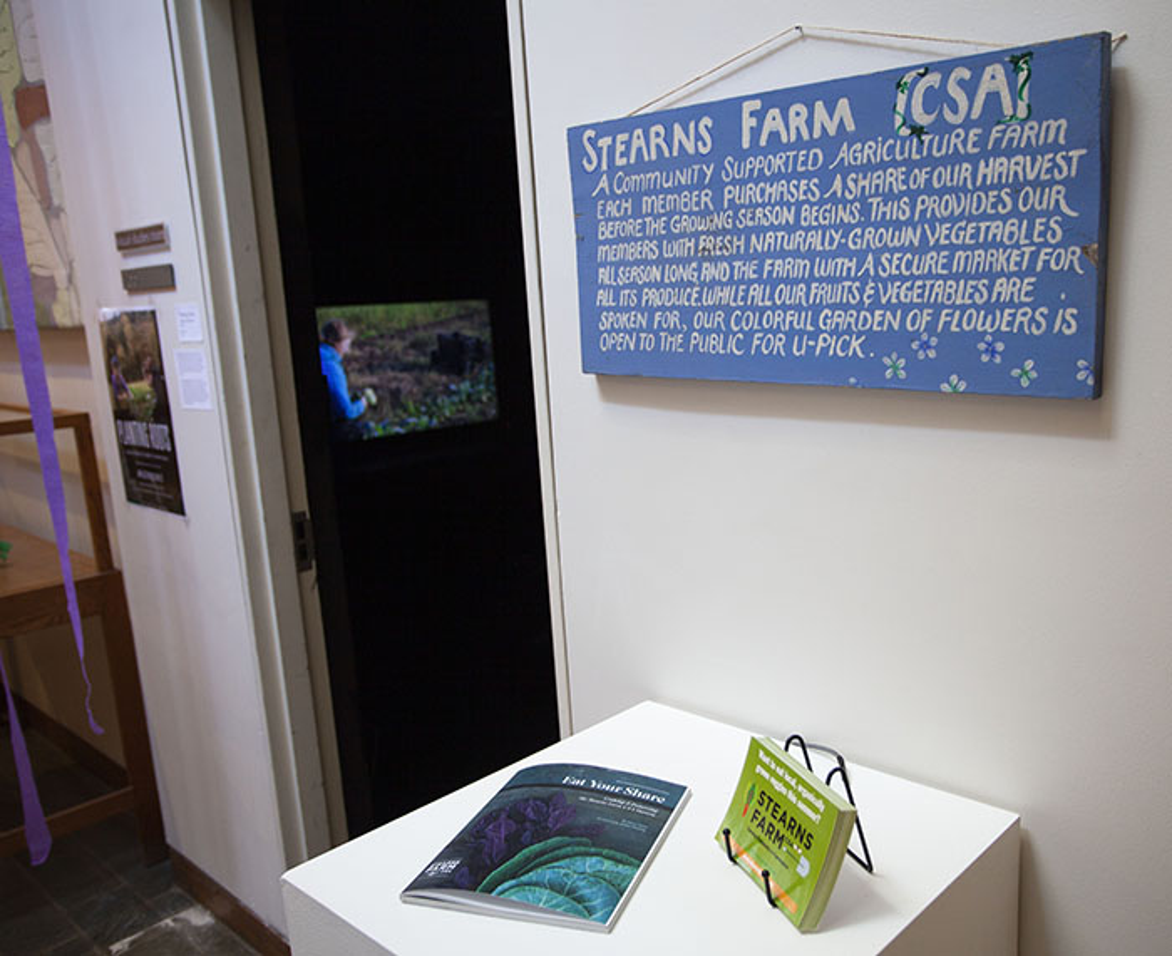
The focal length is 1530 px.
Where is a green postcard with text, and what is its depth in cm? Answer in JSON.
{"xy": [787, 831], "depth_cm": 111.8}
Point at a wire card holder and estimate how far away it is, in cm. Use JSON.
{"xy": [827, 781], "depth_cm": 118.0}
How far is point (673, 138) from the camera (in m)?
1.297
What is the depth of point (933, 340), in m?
1.166
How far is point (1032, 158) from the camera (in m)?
1.096
